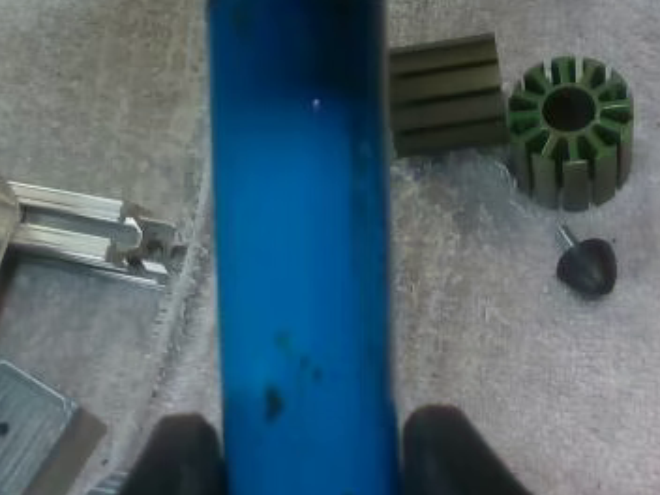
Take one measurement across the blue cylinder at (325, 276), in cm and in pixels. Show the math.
Actual size ≈ 1.4 cm
Edges: (217, 280), (386, 275)
Size in pixels = √((386 - 217)² + (280 - 275)²) = 169 px
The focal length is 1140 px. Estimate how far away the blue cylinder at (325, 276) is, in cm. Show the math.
Depth = focal length × actual size / size in pixels = 1140 × 1.4 / 169 = 9.4 cm
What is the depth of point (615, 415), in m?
0.368
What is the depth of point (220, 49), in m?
0.096
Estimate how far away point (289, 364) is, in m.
0.094
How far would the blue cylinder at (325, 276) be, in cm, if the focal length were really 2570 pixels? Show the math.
Depth = focal length × actual size / size in pixels = 2570 × 1.4 / 169 = 21.3 cm
